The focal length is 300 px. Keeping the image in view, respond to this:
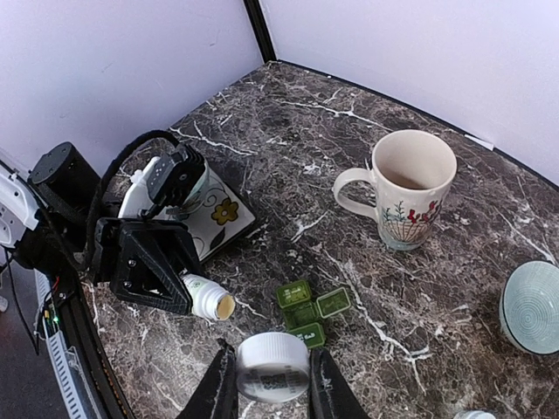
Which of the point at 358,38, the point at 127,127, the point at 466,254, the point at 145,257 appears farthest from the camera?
the point at 127,127

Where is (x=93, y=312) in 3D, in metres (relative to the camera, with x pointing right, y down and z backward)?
(-0.309, 0.178, -0.439)

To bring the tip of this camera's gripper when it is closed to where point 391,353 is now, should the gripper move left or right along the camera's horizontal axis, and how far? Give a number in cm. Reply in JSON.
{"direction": "right", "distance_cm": 14.0}

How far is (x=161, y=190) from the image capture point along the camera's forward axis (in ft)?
0.778

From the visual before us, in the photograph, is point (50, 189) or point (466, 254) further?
point (466, 254)

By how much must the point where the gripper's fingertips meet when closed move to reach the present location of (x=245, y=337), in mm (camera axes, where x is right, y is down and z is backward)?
(-33, 112, -268)

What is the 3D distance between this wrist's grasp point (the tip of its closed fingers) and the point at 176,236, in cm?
19.4

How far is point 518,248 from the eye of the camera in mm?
318

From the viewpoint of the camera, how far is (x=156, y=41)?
2.011 feet

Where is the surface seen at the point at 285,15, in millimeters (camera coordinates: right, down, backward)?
(36, -499, -656)

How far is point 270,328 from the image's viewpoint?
36.1 cm

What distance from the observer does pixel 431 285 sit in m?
0.335

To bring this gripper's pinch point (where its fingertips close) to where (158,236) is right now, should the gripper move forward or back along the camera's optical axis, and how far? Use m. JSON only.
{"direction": "forward", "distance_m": 0.162}

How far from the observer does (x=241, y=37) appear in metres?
0.753

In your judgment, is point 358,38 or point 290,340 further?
point 358,38

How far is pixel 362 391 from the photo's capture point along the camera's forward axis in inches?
11.28

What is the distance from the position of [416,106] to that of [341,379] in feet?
1.990

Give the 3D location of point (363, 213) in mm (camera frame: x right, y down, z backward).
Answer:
(114, 4, -357)

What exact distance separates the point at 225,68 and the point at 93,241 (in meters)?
0.693

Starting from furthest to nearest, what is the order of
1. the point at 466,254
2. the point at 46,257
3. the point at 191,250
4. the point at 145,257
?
the point at 46,257 > the point at 466,254 > the point at 191,250 > the point at 145,257

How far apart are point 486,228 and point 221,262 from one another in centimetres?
39.4

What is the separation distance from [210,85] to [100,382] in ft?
2.463

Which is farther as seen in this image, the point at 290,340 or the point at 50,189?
the point at 50,189

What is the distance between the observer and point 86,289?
0.473 metres

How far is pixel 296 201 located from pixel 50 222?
351mm

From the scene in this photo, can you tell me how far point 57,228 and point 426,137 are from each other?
1.415 ft

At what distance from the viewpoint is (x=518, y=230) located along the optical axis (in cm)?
33.2
